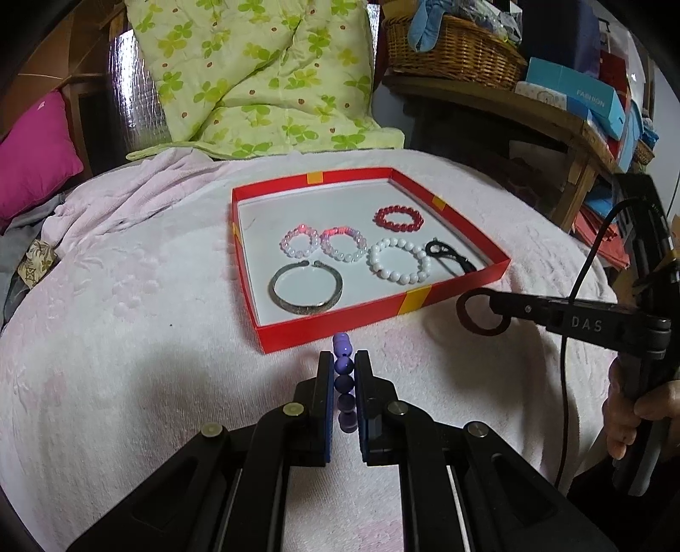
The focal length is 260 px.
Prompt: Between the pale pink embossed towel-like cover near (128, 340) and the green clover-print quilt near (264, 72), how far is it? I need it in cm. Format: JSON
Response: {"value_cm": 88.1}

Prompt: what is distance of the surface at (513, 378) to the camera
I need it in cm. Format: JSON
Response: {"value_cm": 17.4}

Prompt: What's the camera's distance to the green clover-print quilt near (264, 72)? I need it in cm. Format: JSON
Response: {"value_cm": 60.9}

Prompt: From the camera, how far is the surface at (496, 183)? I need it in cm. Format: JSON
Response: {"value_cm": 54.5}

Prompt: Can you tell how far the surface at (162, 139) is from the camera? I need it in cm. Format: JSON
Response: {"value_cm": 63.5}

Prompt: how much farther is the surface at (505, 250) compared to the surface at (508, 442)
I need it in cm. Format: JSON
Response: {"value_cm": 18.0}

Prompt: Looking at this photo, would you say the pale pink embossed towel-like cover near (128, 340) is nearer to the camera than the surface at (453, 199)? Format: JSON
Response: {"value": true}

